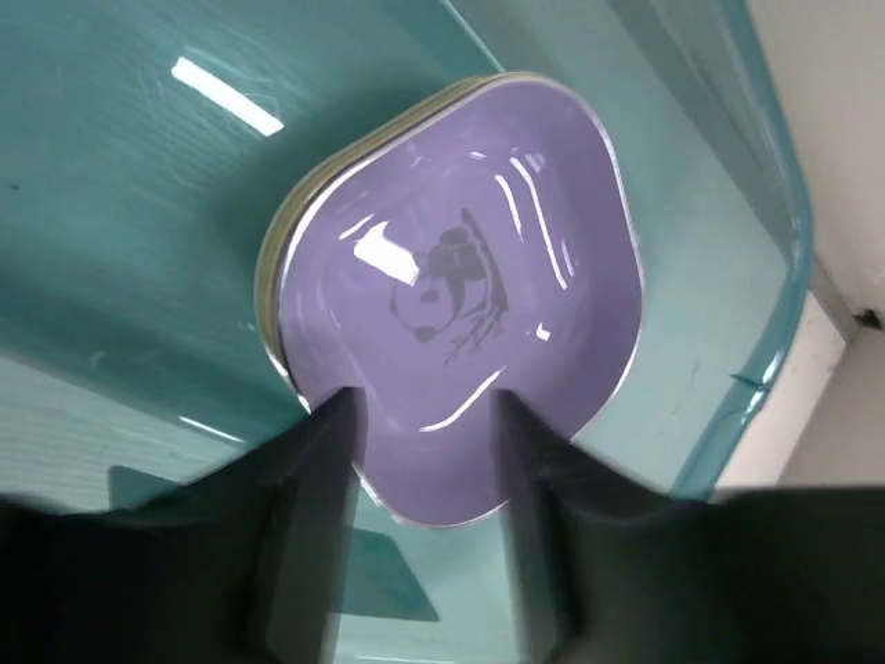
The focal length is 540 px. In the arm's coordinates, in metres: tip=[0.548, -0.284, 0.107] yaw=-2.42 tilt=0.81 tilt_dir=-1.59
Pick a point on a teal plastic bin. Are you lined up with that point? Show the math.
Teal plastic bin: pixel (143, 192)
Spot straight below the gripper: (347, 349)
Offset right in the picture ≈ -0.051 m
Offset up in the picture ≈ 0.054 m
Picture right, in the arm's axes = (cos(yaw), sin(yaw)) = (cos(-2.42), sin(-2.42)) = (-0.751, -0.661)
Picture up, in the arm's axes = (-sin(yaw), cos(yaw)) = (0.661, -0.751)
Move = offset right · picture right + offset up · picture up = -0.051 · (-0.751, -0.661) + 0.054 · (0.661, -0.751) = (0.074, -0.007) m
New position = tip + move = (0.548, -0.284) + (0.074, -0.007) = (0.622, -0.291) m
Length of the move = √(0.074² + (-0.007)²) = 0.074 m
Lined up (within 0.02 m)? 0.074 ≥ 0.02, so no
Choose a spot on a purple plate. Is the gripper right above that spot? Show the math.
Purple plate: pixel (462, 263)
Spot straight below the gripper: (347, 349)
Offset right in the picture ≈ 0.049 m
Offset up in the picture ≈ 0.025 m
Picture right, in the arm's axes = (cos(yaw), sin(yaw)) = (cos(-2.42), sin(-2.42)) = (-0.751, -0.661)
Picture up, in the arm's axes = (-sin(yaw), cos(yaw)) = (0.661, -0.751)
Move = offset right · picture right + offset up · picture up = 0.049 · (-0.751, -0.661) + 0.025 · (0.661, -0.751) = (-0.020, -0.051) m
New position = tip + move = (0.548, -0.284) + (-0.020, -0.051) = (0.528, -0.335) m
Length of the move = √((-0.020)² + (-0.051)²) = 0.055 m
Lined up (within 0.02 m)? 0.055 ≥ 0.02, so no
